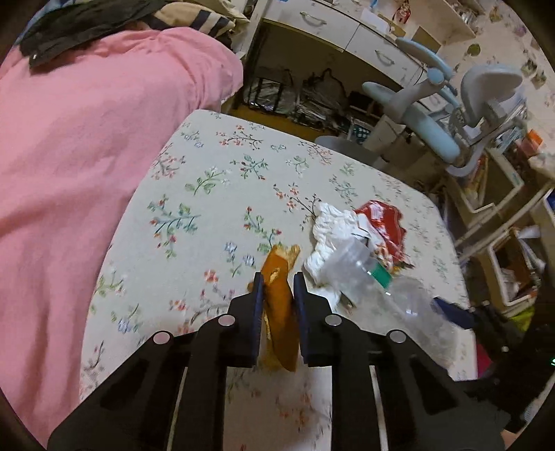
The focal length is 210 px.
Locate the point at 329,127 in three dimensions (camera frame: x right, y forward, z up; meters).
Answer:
(0.361, 1.320, 0.675)

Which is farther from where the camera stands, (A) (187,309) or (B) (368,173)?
(B) (368,173)

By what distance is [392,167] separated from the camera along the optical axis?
2.972 ft

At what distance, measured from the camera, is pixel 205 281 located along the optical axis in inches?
5.62

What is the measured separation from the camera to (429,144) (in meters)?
0.479

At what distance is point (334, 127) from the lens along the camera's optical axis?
1334mm

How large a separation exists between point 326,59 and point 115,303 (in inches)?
64.90

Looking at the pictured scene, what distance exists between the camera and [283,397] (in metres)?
0.114

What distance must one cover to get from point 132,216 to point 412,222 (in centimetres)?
36.9

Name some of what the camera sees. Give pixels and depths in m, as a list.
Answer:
- orange wrapper [279,305]: 0.116 m
- table [215,194]: 0.188 m
- crumpled white tissue [332,226]: 0.182 m

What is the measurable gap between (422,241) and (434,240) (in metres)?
0.048

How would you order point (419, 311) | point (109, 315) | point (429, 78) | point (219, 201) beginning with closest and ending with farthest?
point (109, 315) → point (419, 311) → point (219, 201) → point (429, 78)

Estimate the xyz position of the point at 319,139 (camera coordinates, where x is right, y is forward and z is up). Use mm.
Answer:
(197, 893, 388)

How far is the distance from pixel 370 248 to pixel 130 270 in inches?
7.47

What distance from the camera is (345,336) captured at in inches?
2.70

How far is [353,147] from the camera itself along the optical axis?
957mm

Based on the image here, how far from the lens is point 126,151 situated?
16.6 centimetres

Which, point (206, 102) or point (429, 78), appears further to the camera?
point (429, 78)
